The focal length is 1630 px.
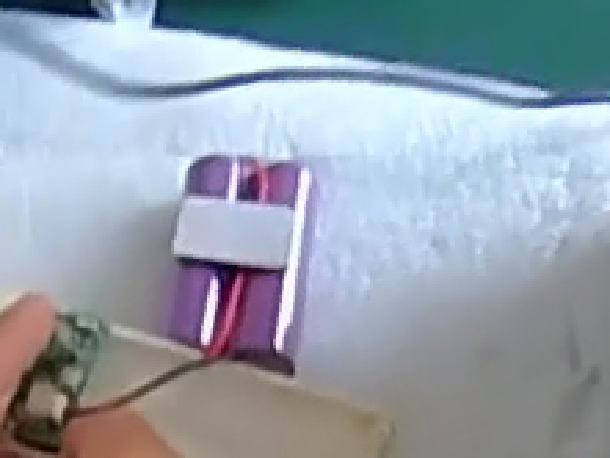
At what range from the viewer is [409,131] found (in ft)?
1.54

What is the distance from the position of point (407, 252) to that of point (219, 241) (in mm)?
57

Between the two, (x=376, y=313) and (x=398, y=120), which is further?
(x=398, y=120)

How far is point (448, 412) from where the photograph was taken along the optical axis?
40.1 centimetres

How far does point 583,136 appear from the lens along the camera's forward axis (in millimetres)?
479

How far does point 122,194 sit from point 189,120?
0.03 metres

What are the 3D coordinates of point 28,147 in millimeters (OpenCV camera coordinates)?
(-77, -23, 453)

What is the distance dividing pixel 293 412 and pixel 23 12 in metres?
0.17

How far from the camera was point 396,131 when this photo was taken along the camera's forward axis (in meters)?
0.47

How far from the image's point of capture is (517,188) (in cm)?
46.2

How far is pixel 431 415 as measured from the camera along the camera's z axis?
400mm

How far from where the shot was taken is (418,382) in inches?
16.07

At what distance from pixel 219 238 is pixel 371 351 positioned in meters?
0.05

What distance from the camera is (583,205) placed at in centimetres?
45.8

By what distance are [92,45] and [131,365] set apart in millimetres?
138

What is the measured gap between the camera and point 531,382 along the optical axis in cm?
41.0

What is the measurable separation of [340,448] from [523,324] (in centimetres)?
7.0

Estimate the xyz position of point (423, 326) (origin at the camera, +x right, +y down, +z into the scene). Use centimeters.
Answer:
(3.1, 2.5, 42.2)

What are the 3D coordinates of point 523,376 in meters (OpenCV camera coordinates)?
(0.055, 0.037, 0.411)
